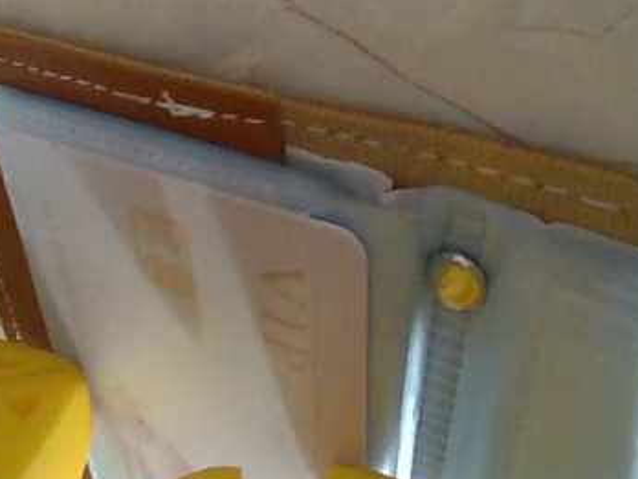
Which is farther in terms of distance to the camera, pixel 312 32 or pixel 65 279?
pixel 65 279

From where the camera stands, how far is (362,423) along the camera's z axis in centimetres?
8.4

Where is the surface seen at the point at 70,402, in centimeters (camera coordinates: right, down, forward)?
(-3.8, 2.5, 10.8)

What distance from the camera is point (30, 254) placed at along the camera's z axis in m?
0.104

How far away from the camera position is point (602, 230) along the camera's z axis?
0.065 meters

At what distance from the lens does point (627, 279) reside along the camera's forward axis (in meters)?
0.064

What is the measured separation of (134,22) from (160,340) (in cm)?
4.1

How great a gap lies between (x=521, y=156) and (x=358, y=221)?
0.016 metres

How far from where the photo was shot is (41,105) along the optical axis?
8.7 cm

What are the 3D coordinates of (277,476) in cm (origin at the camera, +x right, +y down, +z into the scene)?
(-0.6, 3.2, 9.8)

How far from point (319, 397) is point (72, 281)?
0.041 meters

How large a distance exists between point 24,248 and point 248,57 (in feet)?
0.163

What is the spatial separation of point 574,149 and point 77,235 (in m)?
0.062

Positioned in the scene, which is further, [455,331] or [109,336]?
[109,336]

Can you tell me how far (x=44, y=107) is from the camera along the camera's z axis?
3.41 inches

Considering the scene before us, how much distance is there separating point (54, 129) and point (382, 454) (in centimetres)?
5.6

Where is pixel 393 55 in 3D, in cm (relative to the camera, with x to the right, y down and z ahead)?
(0.7, -1.8, 6.9)

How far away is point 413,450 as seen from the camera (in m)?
0.087

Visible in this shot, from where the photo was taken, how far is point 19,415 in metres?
0.100

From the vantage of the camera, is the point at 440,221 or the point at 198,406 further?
the point at 198,406

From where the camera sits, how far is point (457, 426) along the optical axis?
82 millimetres
